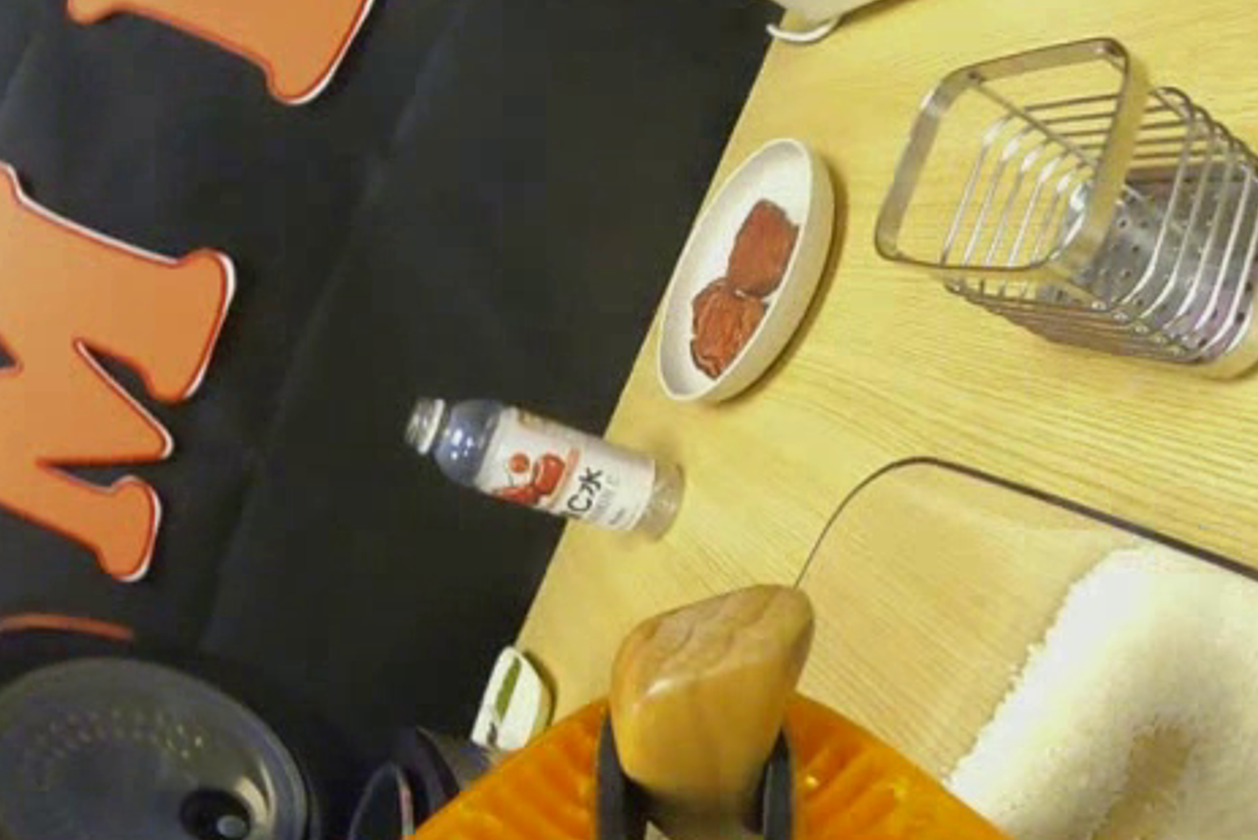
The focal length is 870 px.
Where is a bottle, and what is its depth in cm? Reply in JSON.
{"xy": [514, 458], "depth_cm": 54.8}
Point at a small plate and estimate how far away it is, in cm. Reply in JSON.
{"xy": [778, 178], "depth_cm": 63.9}
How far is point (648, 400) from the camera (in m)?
0.77
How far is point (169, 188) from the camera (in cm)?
67.9
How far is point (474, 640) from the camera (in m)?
0.82
